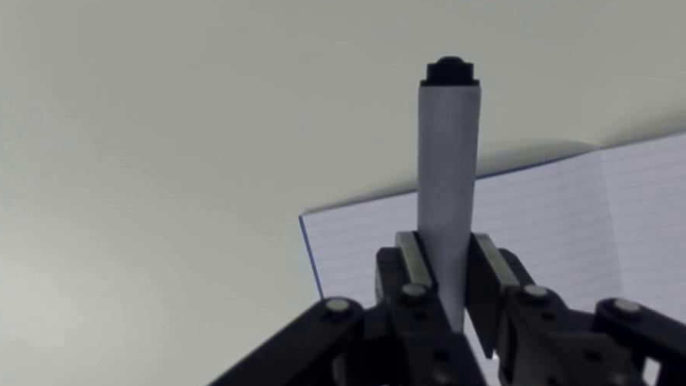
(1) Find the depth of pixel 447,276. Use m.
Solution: The camera is 0.160 m from pixel 447,276.
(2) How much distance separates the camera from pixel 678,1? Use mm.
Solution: That's 264 mm.
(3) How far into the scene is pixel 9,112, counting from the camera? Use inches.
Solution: 13.9 in.
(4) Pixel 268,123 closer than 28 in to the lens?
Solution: yes
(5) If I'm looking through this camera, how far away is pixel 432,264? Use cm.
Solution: Approximately 16.0 cm.
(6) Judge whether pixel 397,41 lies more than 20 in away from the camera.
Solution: no
